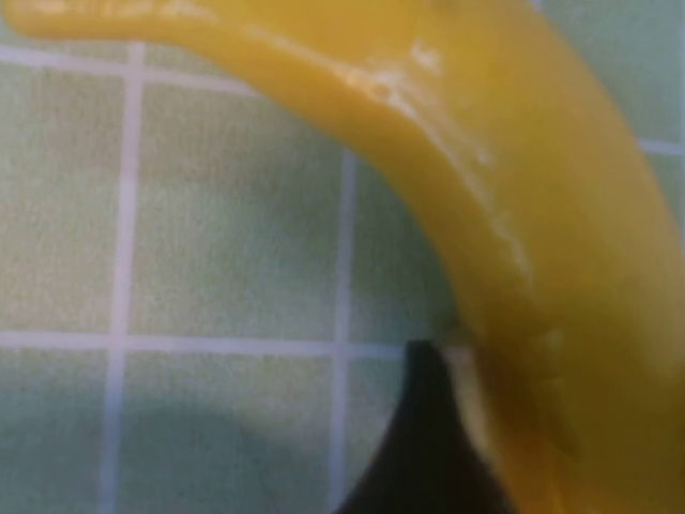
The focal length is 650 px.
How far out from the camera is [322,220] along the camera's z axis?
12.8 centimetres

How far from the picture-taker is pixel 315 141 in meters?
0.13

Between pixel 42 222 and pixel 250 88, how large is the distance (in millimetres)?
45

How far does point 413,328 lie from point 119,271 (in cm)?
5.8

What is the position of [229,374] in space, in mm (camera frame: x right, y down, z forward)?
(-21, 20, 123)

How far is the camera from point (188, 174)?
0.400 ft

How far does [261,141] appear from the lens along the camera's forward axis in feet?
0.41

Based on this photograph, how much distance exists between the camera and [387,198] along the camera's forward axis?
13.1cm

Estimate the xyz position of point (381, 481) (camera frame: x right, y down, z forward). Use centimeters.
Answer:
(0.5, 2.4, 7.3)

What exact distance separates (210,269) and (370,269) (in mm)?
32

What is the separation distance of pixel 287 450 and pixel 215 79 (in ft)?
0.24

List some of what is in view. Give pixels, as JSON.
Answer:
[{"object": "banana", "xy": [514, 193]}]

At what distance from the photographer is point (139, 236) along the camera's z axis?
0.12 m

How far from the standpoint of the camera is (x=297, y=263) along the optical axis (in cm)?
12.5

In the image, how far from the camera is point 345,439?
0.13 meters
